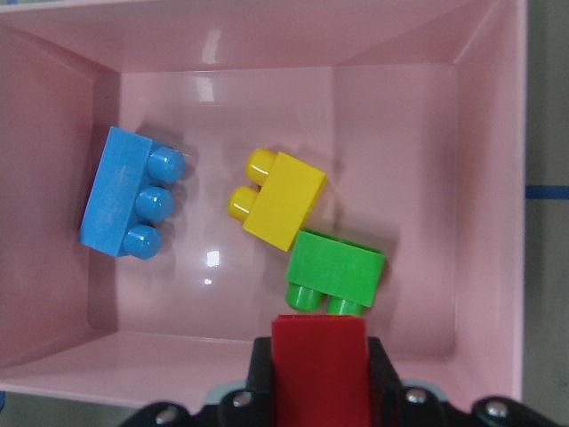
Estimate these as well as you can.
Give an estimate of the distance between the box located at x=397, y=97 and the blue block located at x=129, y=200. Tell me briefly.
Best guess: 8.6 inches.
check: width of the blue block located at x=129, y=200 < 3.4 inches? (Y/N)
Y
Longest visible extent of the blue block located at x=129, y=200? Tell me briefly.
3.7 inches, roughly.
